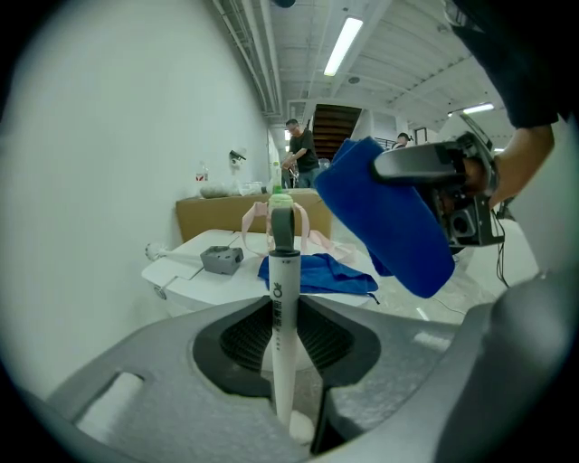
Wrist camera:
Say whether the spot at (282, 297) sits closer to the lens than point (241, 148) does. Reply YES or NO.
YES.
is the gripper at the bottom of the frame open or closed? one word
Closed
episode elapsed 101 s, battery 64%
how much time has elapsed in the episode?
101 s
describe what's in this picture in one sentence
A wide-angle view from a gripper holding a white stick-like object upright, with a white table ahead, another gripper holding blue fabric on the right, and people in the background of a white room.
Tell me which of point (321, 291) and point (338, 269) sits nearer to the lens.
Point (321, 291).
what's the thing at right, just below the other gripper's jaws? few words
a blue cloth
